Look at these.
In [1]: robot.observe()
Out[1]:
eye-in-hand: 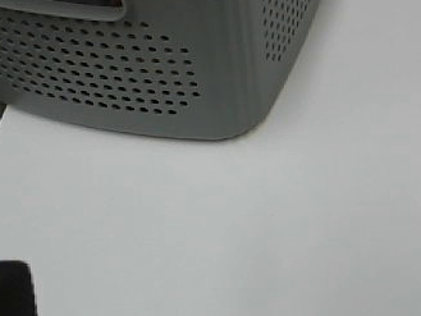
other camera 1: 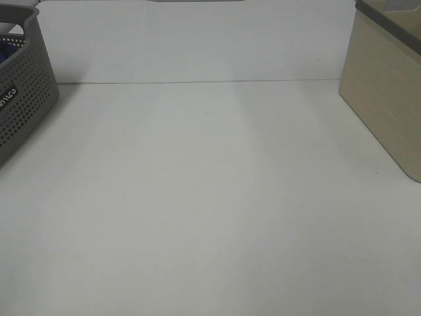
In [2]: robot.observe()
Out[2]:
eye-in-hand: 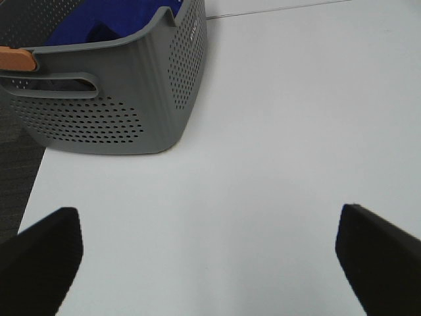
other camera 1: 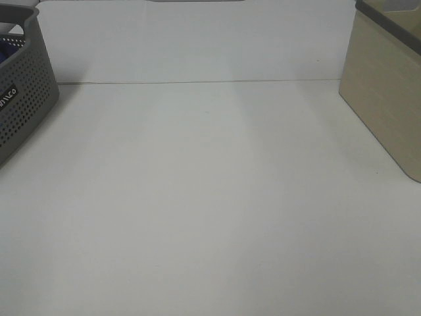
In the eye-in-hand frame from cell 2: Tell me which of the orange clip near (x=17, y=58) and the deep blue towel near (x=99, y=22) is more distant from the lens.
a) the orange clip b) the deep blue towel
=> b
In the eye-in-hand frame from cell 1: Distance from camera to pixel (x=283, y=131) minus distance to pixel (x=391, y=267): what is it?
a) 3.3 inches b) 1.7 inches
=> a
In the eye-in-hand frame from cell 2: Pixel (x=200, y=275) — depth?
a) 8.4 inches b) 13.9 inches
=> b
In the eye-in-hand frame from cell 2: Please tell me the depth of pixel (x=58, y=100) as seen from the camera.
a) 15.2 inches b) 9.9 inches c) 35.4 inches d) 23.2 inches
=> a
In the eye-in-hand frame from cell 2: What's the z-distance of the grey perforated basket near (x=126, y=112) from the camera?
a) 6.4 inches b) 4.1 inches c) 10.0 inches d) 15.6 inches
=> d
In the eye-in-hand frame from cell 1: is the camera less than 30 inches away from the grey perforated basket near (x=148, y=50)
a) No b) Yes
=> b
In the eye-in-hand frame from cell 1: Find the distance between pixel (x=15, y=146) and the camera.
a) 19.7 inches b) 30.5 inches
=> a
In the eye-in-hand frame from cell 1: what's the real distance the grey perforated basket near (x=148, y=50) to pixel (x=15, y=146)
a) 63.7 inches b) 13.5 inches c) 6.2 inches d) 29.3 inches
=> c
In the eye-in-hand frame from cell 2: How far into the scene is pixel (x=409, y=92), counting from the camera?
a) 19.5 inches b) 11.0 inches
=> a
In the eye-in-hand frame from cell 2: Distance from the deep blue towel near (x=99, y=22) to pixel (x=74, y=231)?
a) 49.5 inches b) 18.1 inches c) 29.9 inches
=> b
